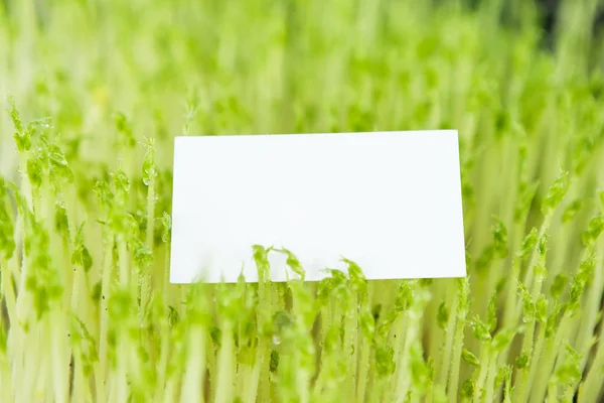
From one end to the other, the blank white card at (317, 205) is roughly 90 millimeters.
